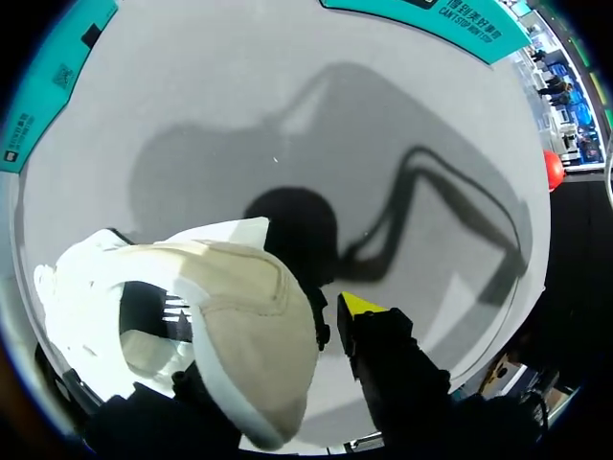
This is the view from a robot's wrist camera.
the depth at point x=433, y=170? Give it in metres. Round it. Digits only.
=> 0.16
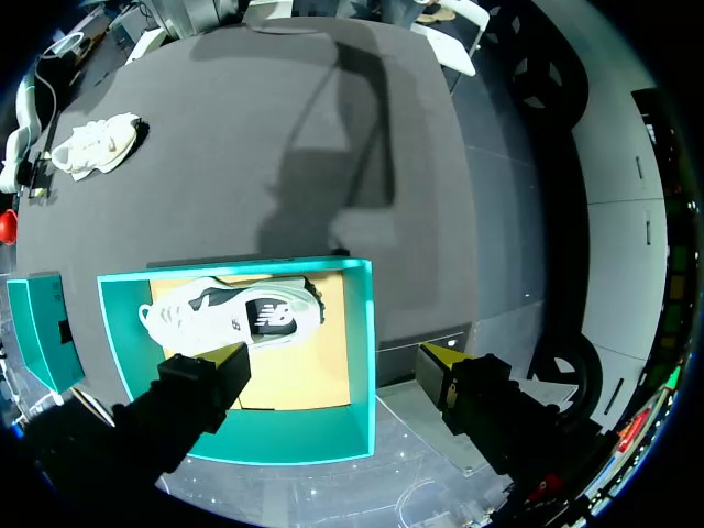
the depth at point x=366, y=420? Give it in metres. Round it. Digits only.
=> 0.27
